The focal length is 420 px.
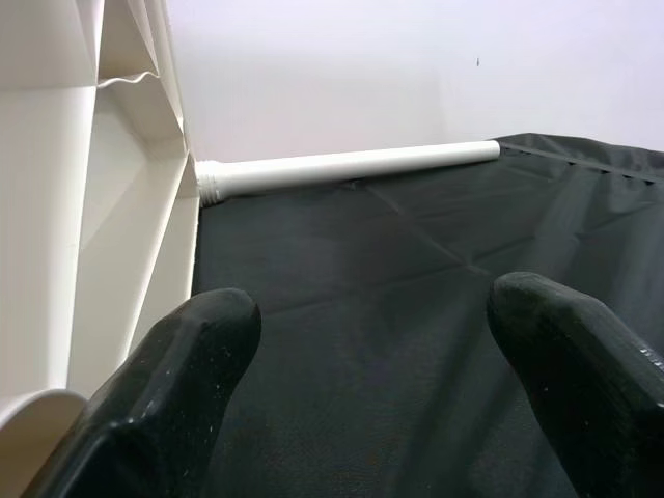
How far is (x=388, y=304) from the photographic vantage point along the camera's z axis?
11.66 inches

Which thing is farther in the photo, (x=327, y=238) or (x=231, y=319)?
(x=327, y=238)

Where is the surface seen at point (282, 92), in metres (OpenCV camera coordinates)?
(-0.083, -0.238, 0.645)

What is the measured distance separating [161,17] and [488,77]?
2.009 ft

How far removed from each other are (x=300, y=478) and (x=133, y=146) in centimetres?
25.6

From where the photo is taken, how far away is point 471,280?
317 mm

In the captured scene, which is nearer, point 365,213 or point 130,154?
point 130,154

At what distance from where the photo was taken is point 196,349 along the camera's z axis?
0.070 metres

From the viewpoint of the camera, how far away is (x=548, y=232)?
0.380 metres

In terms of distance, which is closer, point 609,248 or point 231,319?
point 231,319

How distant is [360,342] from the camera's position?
26.1 centimetres

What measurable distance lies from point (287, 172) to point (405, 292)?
251 mm

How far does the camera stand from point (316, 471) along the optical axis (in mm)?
177

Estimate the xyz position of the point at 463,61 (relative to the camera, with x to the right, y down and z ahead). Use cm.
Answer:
(22.6, -33.6, 75.7)

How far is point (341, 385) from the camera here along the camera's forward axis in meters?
0.227

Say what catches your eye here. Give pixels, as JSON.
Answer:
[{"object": "white ribbed tabletop", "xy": [73, 208]}]

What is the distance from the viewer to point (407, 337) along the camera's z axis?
0.262 meters

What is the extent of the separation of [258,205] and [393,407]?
0.314 metres
